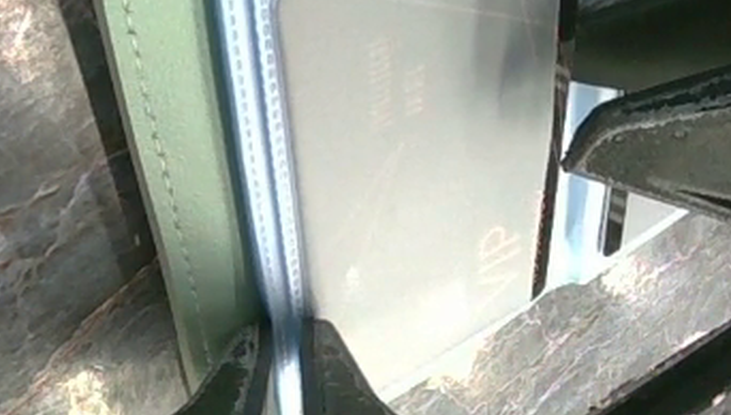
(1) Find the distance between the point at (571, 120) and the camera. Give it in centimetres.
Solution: 16.4
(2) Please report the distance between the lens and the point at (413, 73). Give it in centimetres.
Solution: 13.5
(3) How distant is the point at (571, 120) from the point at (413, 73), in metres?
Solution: 0.041
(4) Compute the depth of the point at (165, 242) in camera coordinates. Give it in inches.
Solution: 4.9
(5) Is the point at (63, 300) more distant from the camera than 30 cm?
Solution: No.
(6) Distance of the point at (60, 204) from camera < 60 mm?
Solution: No.
